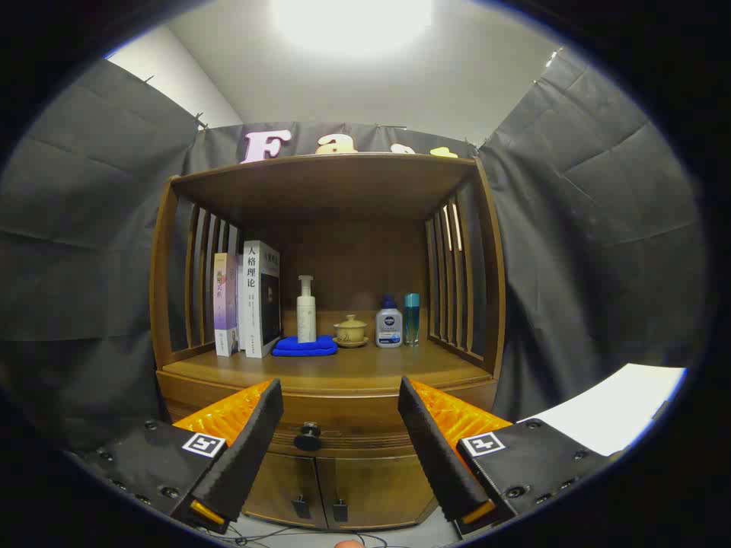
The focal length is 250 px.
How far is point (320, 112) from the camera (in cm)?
187.1
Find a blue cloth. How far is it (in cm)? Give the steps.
Location: (290, 347)
Endpoints: (275, 347), (336, 345)
Size in pixels = √((336 − 275)² + (347 − 345)²) = 61 px
Physical size ≈ 12.5 cm
Depth = focal length × physical size ÷ size in pixels = 250 × 12.5 ÷ 61 = 51.2 cm
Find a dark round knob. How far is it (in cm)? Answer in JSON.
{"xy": [307, 442], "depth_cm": 25.4}
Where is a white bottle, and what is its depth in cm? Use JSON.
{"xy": [304, 301], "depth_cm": 55.4}
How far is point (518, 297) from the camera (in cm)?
87.2
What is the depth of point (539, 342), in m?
0.740
